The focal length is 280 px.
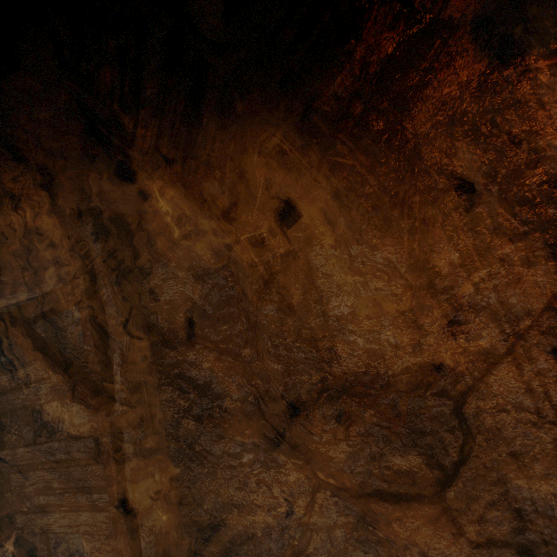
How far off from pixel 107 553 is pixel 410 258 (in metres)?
4.50

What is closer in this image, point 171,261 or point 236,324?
point 236,324

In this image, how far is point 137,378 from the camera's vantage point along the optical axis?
8.56ft

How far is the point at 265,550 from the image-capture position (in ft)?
9.75

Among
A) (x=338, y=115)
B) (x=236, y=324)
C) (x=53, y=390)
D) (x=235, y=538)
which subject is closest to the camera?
(x=338, y=115)

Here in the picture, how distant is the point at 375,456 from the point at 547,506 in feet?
4.46

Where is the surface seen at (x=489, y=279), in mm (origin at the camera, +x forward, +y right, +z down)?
(2193, 1662, 10)

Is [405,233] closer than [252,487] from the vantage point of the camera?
Yes

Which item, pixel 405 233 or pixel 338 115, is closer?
pixel 338 115

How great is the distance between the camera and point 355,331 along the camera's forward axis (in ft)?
7.79

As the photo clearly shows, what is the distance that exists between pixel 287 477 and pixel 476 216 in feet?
10.2

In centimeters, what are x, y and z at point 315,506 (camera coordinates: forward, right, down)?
(291, 39, 239)

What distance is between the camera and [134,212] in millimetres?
2963

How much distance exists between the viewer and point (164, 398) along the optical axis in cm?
336

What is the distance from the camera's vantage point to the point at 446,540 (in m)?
2.39

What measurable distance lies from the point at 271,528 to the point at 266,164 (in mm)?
3680

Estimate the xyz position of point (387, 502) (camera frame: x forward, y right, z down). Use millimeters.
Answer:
(2482, 974, 1998)

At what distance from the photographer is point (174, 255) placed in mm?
3225

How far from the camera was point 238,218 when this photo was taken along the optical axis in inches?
88.7

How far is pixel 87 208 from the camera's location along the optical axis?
8.98 ft

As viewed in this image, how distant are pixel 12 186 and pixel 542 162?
390 centimetres

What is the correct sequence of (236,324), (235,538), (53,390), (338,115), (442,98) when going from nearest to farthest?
(338,115), (442,98), (236,324), (235,538), (53,390)

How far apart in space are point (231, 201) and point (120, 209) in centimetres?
142
